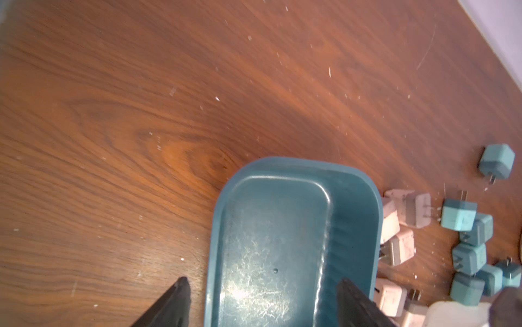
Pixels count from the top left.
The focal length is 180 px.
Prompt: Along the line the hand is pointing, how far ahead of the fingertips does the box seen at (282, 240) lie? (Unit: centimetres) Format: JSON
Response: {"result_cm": 9.7}

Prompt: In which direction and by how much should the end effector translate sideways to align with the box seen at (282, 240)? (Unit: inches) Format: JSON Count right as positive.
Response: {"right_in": 1.0}

